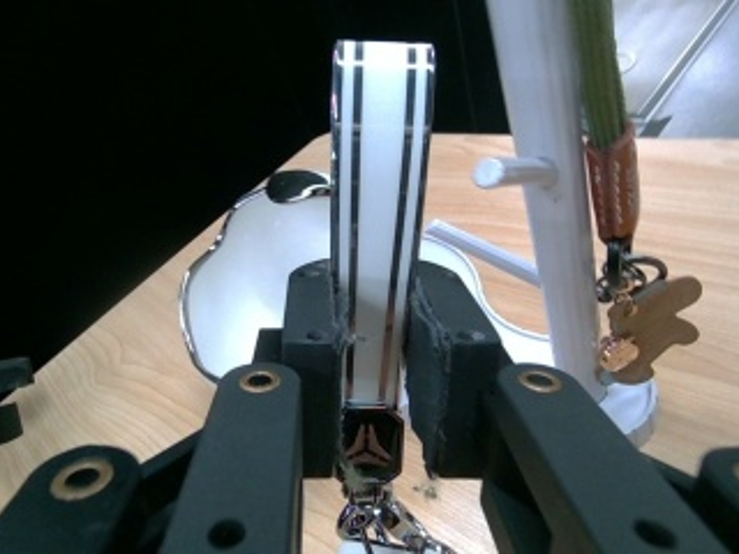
Is the brown-tagged lanyard at pixel (617, 174) nearer the camera than the black-and-white striped keychain strap at pixel (382, 208) is? (Y/N)
N

Could you check if the white peg stand at pixel (546, 197) is closer to the camera than 27 cm? (Y/N)
Y

i need the depth for the surface at (525, 222)
Measure in centimeters.
35.8 cm

Give me the depth of the surface at (264, 45). Measure in centimeters.
106.8 cm

What's the distance to the surface at (693, 377) from the camera position? Measure in centimeters.
23.7 cm

What's the as-the-crow-flies distance from the white peg stand at pixel (546, 197) to the brown-tagged lanyard at pixel (617, 174)? Measure in centimeters.
2.1 cm

Answer this for the image: the surface at (541, 98) closer to the camera than the surface at (257, 275)? (Y/N)
Y

Now determine: the surface at (148, 199) or the surface at (518, 511), which is farther from the camera?
the surface at (148, 199)

